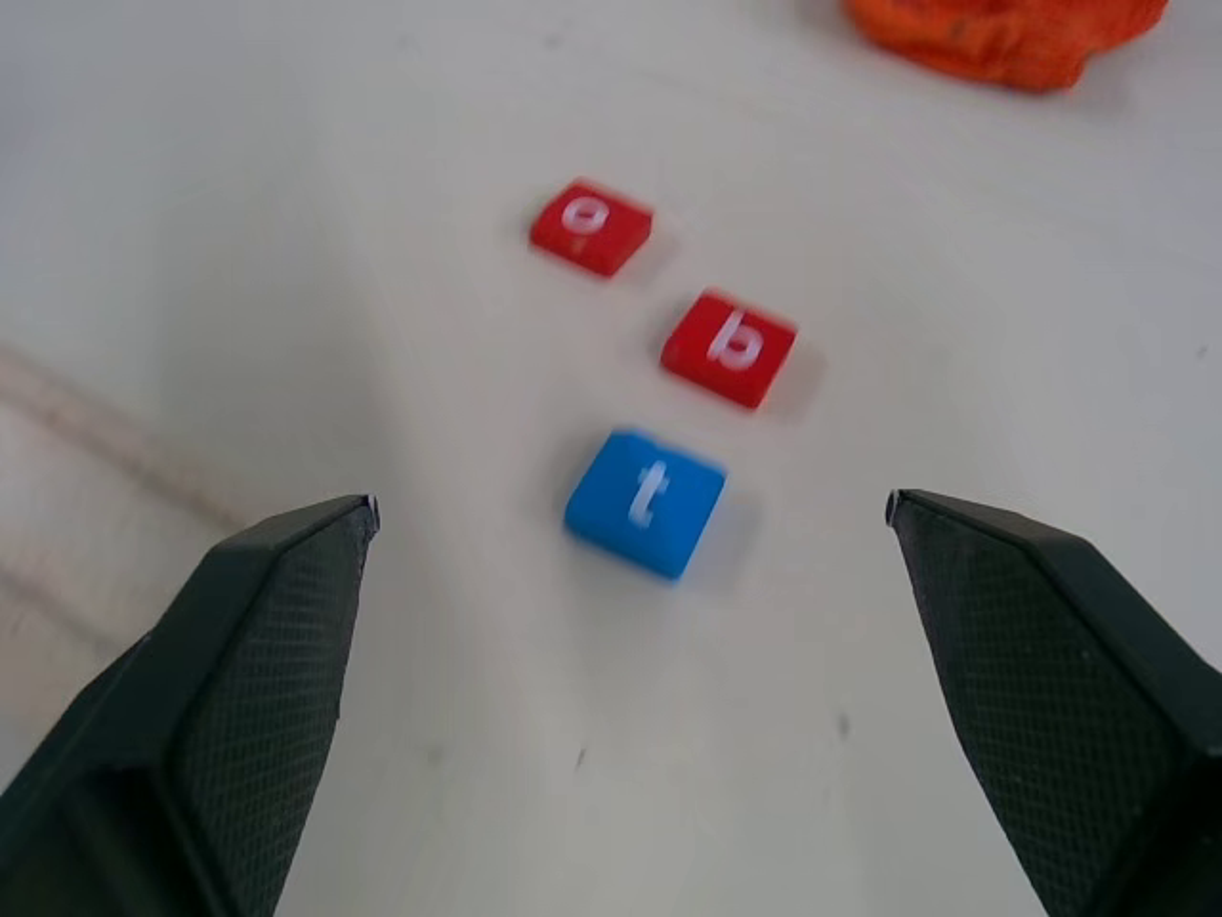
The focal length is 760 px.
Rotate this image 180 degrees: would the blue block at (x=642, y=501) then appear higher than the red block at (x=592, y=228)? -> yes
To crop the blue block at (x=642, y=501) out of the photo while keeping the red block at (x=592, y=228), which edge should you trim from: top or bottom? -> bottom
